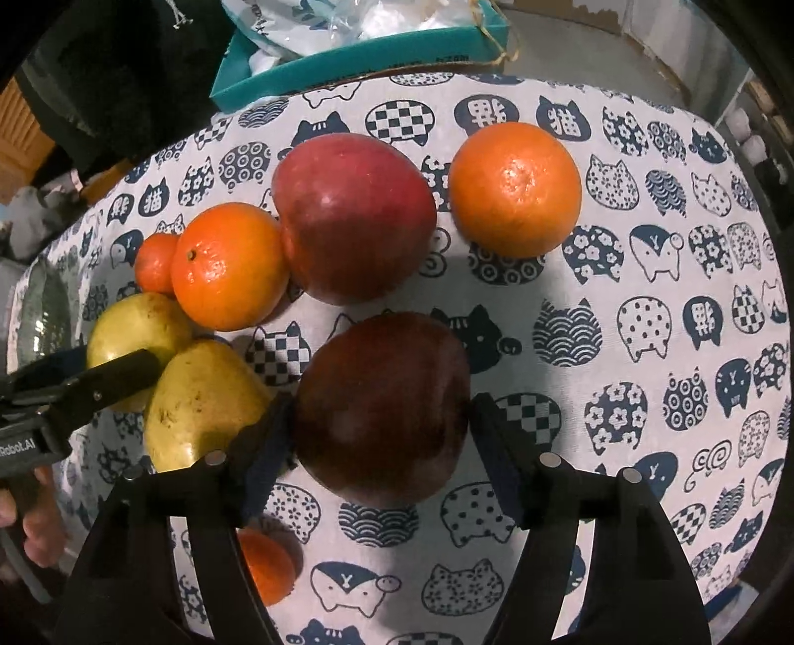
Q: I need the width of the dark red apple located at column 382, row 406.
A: 6.1 cm
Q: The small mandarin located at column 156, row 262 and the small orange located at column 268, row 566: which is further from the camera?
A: The small mandarin
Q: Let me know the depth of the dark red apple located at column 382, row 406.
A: 8.7 cm
